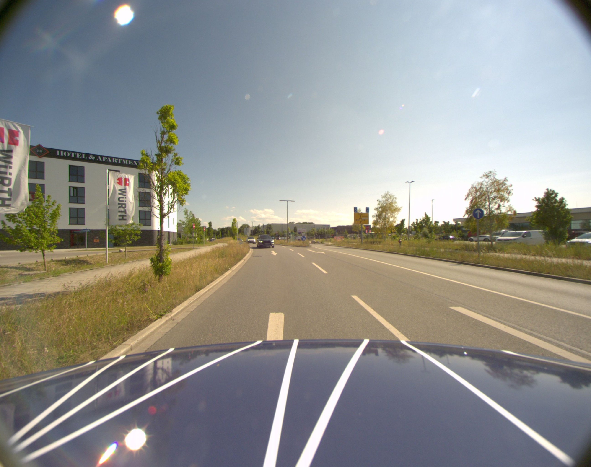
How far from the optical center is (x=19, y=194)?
8.89 meters

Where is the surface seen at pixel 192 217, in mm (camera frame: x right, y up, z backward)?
(-22646, 3973, -45181)

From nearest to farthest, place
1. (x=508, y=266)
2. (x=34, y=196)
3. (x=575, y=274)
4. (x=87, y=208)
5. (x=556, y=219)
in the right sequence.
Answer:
1. (x=575, y=274)
2. (x=508, y=266)
3. (x=34, y=196)
4. (x=556, y=219)
5. (x=87, y=208)

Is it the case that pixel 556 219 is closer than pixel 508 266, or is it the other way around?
pixel 508 266

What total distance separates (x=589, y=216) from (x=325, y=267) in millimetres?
64679

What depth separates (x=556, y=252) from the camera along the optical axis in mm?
11813

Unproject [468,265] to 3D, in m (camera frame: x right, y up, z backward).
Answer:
(8.19, -1.41, -9.87)

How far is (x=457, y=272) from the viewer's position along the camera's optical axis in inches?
339

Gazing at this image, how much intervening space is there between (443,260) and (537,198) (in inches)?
581

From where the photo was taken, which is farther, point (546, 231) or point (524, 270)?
point (546, 231)

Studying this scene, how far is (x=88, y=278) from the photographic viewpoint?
784 centimetres

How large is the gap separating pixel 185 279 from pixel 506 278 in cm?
1129

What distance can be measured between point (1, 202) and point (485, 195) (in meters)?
29.1

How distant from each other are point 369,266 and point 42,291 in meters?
11.6

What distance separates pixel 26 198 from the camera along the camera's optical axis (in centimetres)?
902

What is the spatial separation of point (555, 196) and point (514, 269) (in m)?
16.1

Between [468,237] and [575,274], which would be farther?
[468,237]

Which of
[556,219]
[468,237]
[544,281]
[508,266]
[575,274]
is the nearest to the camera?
[544,281]

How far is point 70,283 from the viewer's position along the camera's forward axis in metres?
7.04

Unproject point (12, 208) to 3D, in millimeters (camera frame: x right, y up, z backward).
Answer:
(-11973, 1161, -8735)

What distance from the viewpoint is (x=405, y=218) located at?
47.9 metres

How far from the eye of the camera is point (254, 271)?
31.0ft

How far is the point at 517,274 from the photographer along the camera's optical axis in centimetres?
787
